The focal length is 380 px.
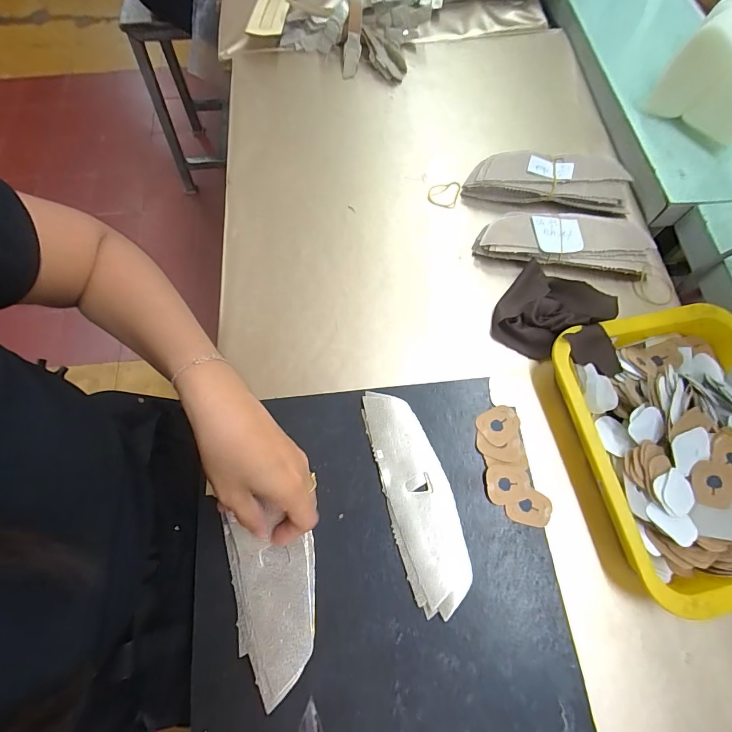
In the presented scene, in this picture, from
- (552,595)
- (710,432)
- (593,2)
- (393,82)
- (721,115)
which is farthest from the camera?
(593,2)

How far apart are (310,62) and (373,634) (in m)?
0.741

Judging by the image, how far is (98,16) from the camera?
167.4 centimetres

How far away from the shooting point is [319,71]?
0.573 metres

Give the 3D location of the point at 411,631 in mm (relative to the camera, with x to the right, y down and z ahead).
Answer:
(37, 215, 308)

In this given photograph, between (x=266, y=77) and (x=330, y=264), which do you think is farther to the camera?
(x=266, y=77)

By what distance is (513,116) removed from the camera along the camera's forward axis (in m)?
0.544

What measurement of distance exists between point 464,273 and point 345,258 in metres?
0.144

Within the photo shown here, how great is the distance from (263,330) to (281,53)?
0.472m

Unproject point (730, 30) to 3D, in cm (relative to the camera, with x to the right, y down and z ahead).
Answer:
(39.6, -36.5, 41.4)

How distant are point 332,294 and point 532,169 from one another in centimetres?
28.8

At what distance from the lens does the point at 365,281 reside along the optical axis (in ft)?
1.484

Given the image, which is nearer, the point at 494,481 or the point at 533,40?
the point at 494,481

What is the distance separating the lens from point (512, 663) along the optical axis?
302 millimetres

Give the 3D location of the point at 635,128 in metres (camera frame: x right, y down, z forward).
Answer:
(0.346, -0.306, 0.489)

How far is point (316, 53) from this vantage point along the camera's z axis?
0.579 meters

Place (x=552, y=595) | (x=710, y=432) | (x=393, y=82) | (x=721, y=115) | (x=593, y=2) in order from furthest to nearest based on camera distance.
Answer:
(x=593, y=2)
(x=393, y=82)
(x=721, y=115)
(x=710, y=432)
(x=552, y=595)

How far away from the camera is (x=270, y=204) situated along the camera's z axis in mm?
490

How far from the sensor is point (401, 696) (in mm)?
292

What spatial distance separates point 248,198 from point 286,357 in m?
0.230

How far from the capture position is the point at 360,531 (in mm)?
334

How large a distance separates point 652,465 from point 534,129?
472 mm

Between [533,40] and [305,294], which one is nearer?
[305,294]
